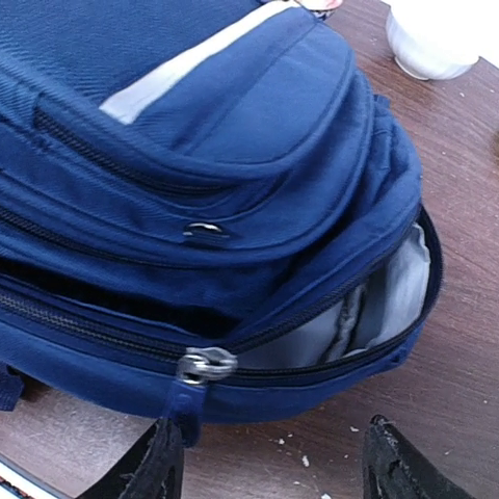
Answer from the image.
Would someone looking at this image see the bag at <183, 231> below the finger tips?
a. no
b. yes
a. no
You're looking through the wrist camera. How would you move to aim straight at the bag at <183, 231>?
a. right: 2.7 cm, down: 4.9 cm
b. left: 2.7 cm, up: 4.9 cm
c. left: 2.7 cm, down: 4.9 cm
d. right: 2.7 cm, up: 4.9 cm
b. left: 2.7 cm, up: 4.9 cm
